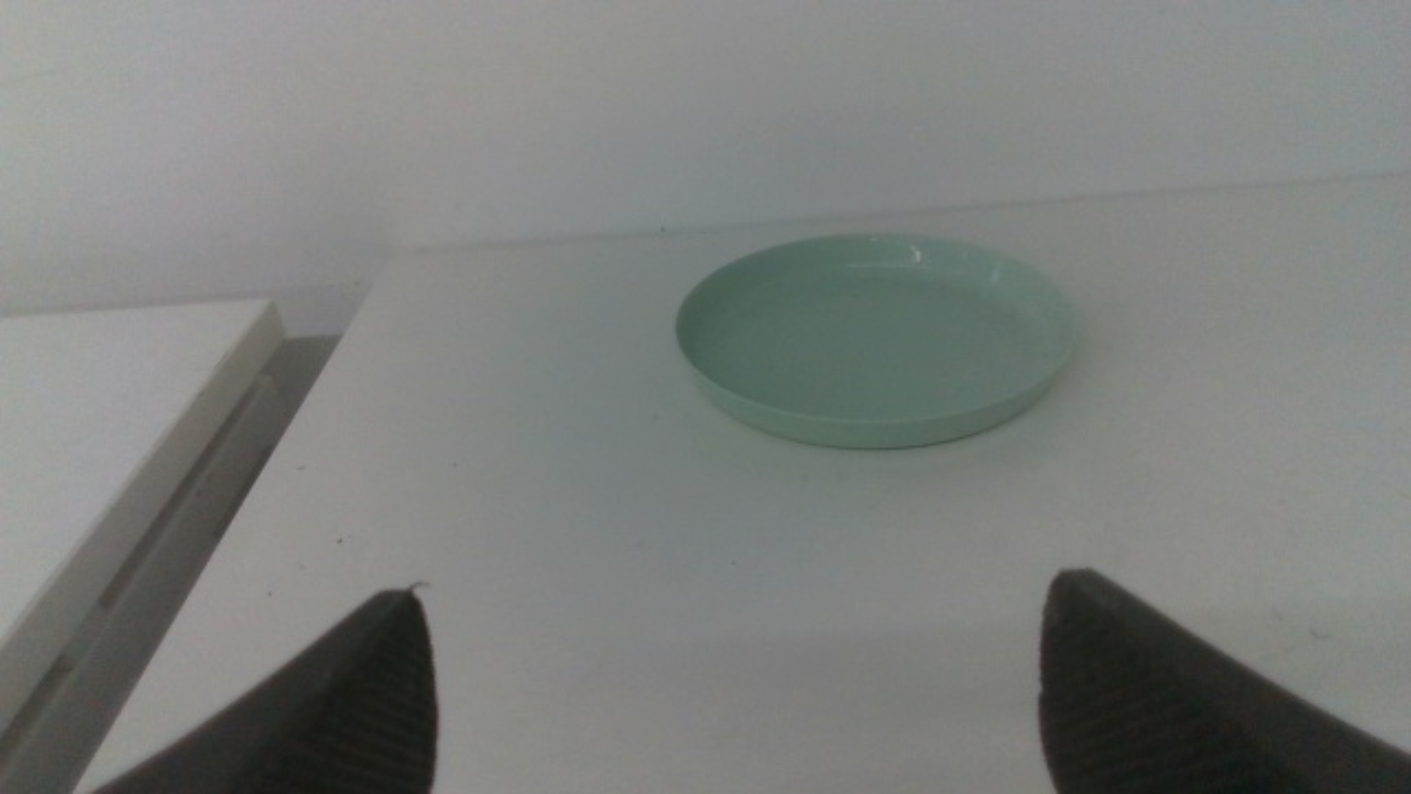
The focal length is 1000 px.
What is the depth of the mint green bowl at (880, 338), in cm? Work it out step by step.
Actual size ~ 18.0 cm
Edge pixels: (677, 341), (1079, 341)
Apparent size = 1079 - 677 = 402 px
Distance = focal length * actual size / apparent size = 1000 * 18.0 / 402 = 44.8 cm
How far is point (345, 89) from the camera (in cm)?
57.6
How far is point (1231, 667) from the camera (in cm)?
9.2
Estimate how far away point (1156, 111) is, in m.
0.59
